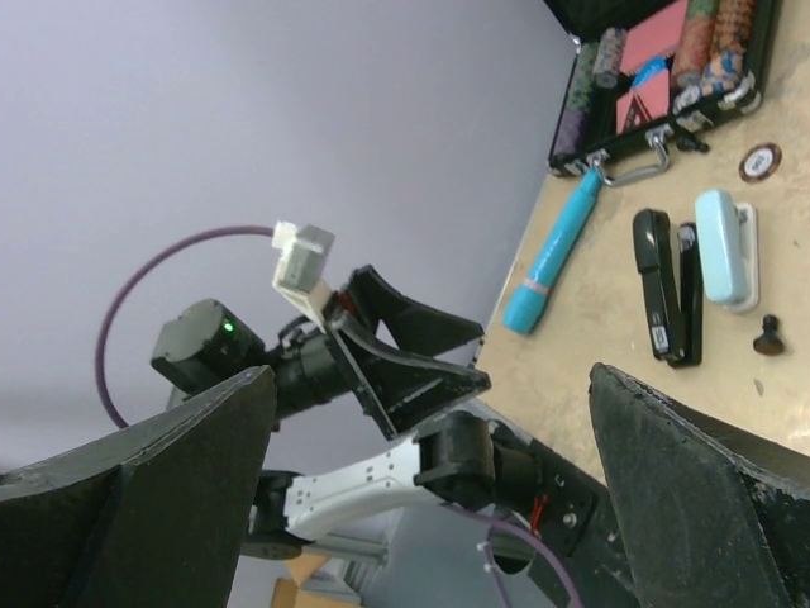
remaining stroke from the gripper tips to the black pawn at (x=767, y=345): 19.7 cm
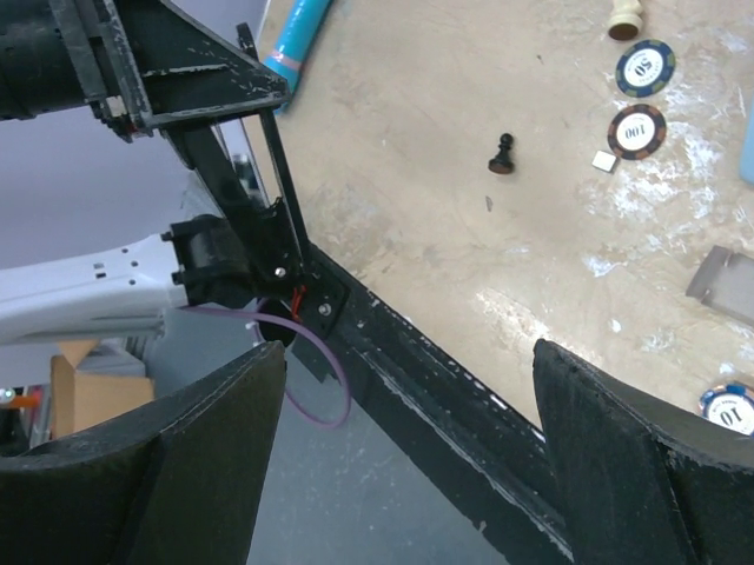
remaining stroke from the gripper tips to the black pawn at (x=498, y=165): 28.4 cm
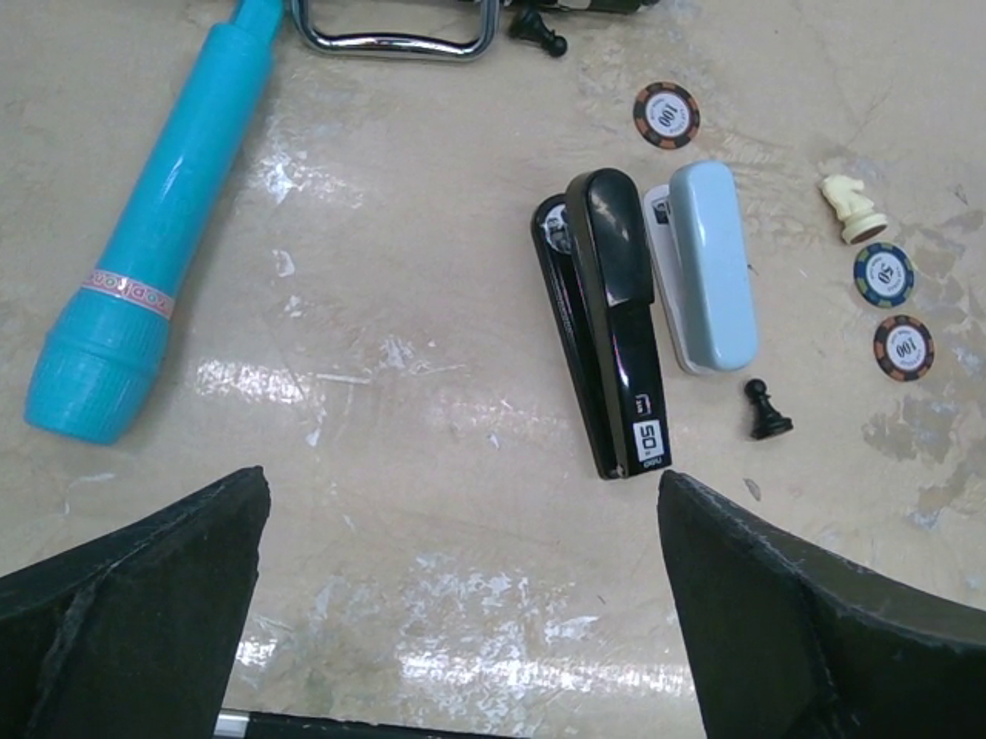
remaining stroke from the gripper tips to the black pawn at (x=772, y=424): 13.4 cm
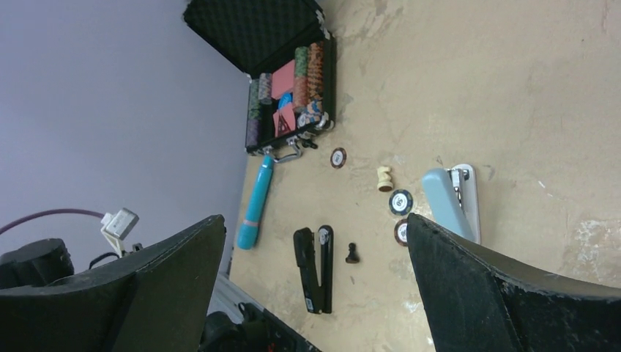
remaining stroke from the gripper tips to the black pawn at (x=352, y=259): 17.6 cm
